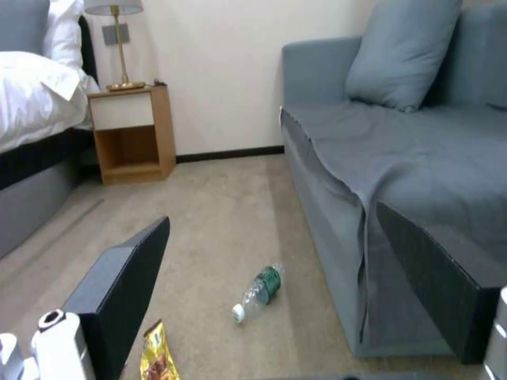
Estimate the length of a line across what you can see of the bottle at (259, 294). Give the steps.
Physical size ≈ 6.1 cm
Opposite edges: (251, 286), (268, 303)
Apparent size = √((268 − 251)² + (303 − 286)²) = 24 px
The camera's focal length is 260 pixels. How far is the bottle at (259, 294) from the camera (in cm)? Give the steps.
Distance from the camera = focal length × physical size / apparent size = 260 × 6.1 / 24 = 66.1 cm
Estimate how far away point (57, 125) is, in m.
1.319
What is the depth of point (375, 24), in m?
1.393
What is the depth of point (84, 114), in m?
1.492
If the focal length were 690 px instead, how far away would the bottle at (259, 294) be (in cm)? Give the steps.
Distance from the camera = focal length × physical size / apparent size = 690 × 6.1 / 24 = 175.4 cm
